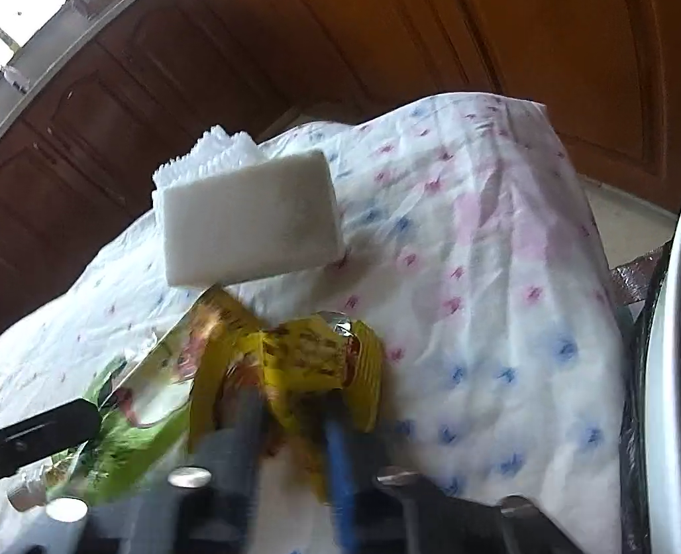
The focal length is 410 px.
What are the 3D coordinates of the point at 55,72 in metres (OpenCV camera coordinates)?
(-0.859, -0.662, 0.926)

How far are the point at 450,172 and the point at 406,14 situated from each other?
637mm

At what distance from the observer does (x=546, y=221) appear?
0.479 feet

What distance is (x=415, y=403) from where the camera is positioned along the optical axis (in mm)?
126

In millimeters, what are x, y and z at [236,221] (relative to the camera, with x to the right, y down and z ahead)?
(-43, -24, 167)

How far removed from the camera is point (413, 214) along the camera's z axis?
176 mm

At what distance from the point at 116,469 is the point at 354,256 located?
13.3cm

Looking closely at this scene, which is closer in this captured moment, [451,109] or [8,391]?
[451,109]

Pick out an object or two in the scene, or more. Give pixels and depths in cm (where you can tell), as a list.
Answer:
- bin (676, 369)
- yellow wrapper (312, 362): 11.0 cm

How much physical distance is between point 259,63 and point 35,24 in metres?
1.08

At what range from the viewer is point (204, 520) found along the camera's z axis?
6.7cm

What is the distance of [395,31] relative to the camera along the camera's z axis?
70.1 cm

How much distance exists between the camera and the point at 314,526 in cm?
11.8

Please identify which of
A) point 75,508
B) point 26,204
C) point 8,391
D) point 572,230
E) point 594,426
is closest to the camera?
point 75,508

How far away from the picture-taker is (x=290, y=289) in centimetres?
19.1

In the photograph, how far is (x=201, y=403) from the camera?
11.6cm

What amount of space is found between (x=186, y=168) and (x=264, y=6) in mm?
958

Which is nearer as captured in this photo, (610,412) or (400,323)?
(610,412)
